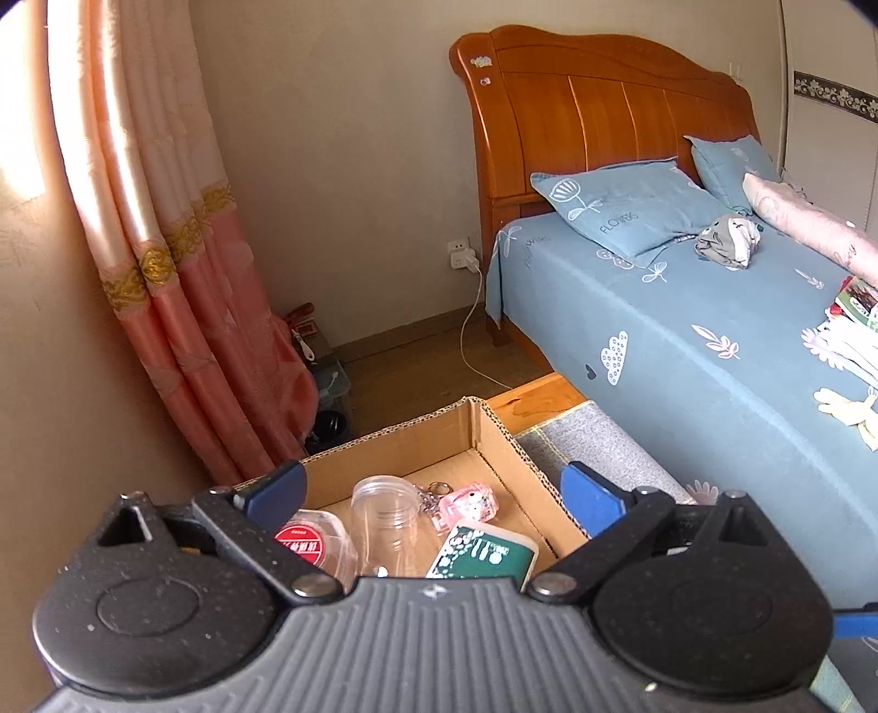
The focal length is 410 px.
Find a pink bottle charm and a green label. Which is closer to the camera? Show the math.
Pink bottle charm: pixel (473, 501), depth ≈ 29.8 cm
Green label: pixel (471, 553), depth ≈ 24.5 cm
Compare the depths: 24.5 < 29.8
Closer: green label
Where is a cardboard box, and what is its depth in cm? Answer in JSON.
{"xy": [461, 444], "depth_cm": 37.1}
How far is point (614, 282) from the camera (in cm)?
84.0
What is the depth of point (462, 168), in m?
1.212
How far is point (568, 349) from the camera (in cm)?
100.0
